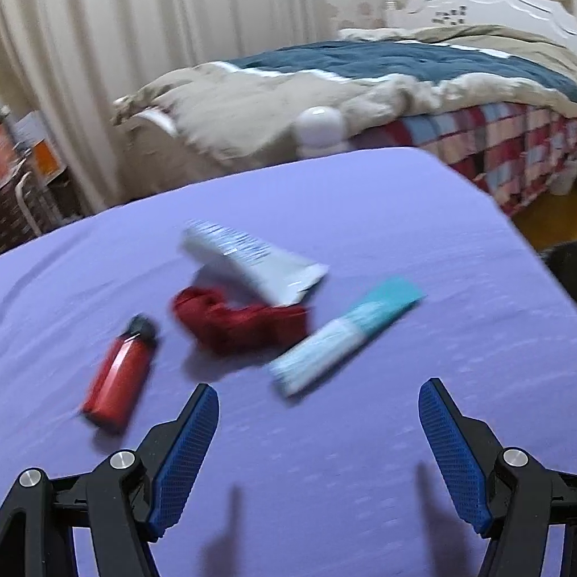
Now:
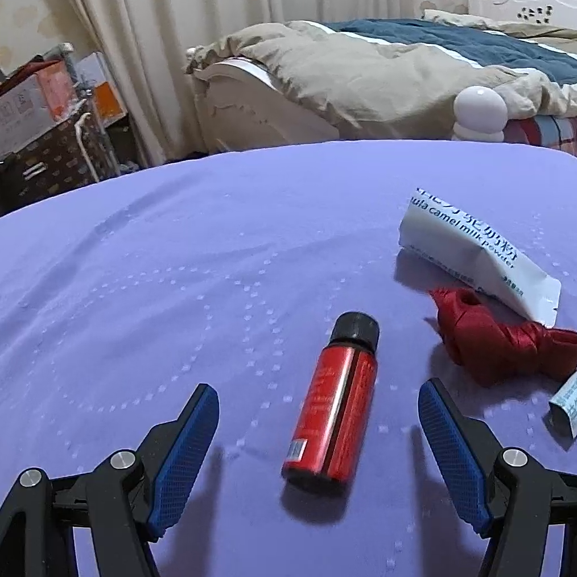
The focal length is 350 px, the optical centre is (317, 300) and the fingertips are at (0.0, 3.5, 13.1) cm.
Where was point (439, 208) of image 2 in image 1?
[201, 230]
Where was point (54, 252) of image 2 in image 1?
out of view
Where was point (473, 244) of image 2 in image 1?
[220, 253]
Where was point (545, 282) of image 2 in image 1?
[306, 270]
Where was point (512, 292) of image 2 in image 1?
[252, 283]
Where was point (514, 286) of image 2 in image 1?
[255, 279]
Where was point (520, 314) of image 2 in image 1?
[263, 299]
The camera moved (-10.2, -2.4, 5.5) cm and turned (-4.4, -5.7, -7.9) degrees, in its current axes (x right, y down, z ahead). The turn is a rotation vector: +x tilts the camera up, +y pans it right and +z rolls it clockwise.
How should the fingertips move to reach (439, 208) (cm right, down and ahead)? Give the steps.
Same point in image 1: (201, 230)
Lens distortion: too large to triangulate
Depth ~ 15.6 cm
Right of the camera ~ 5.8 cm
Down from the camera ~ -4.4 cm
Offset = (right, down, depth) - fingertips = (5.8, -4.4, 15.6) - (0.0, 3.5, 13.1) = (5.8, -7.9, 2.5) cm
Between the fingers? no
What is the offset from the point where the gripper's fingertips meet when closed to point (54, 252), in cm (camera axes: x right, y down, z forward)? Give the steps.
Same point in image 1: out of view, so can't triangulate
Depth ~ 23.6 cm
Right of the camera ~ -22.5 cm
Down from the camera ~ -4.1 cm
Offset = (right, down, depth) - fingertips = (-22.5, -4.1, 23.6) - (0.0, 3.5, 13.1) = (-22.5, -7.6, 10.5) cm
Between the fingers? no
